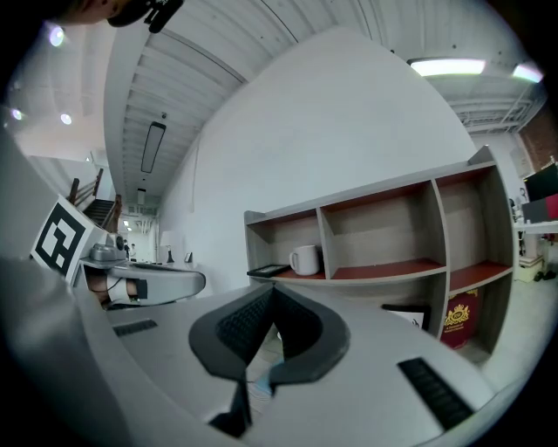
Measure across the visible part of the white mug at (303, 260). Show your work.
Actual span ~ 9.0 cm
Endpoints: (289, 260), (317, 260)
Span in pixels = 317 - 289 = 28 px
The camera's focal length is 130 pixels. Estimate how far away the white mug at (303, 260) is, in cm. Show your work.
Distance = focal length * actual span / span in pixels = 130 * 9.0 / 28 = 41.8 cm
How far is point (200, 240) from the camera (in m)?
1.091
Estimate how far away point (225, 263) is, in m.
0.835
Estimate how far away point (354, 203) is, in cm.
35.9
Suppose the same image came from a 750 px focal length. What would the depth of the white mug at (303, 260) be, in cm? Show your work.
Distance = focal length * actual span / span in pixels = 750 * 9.0 / 28 = 241.1 cm
